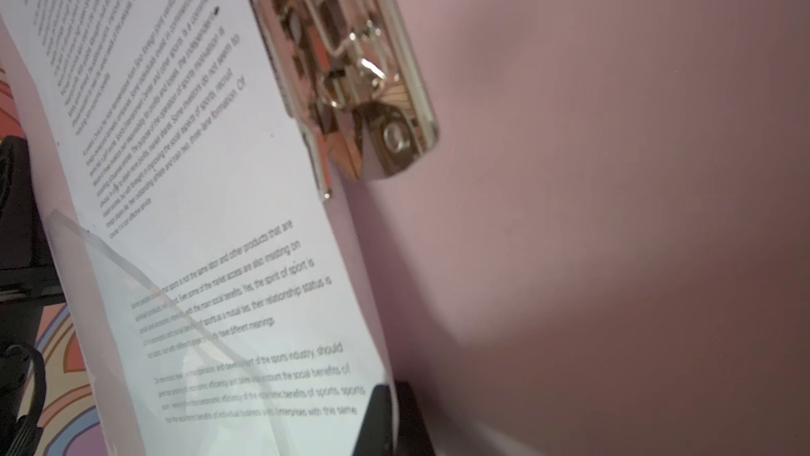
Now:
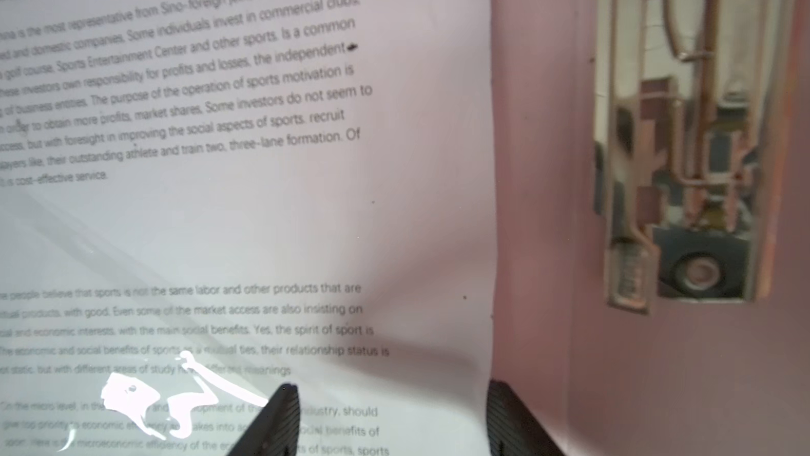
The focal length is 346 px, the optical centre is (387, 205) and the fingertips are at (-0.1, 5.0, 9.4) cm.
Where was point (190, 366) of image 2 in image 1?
[219, 332]
